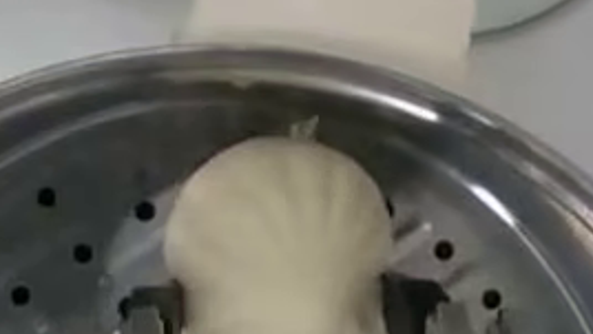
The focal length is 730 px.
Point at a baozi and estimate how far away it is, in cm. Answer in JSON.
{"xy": [275, 235], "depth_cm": 22.7}
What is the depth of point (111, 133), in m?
0.250
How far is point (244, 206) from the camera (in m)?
0.229
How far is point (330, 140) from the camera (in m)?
0.251
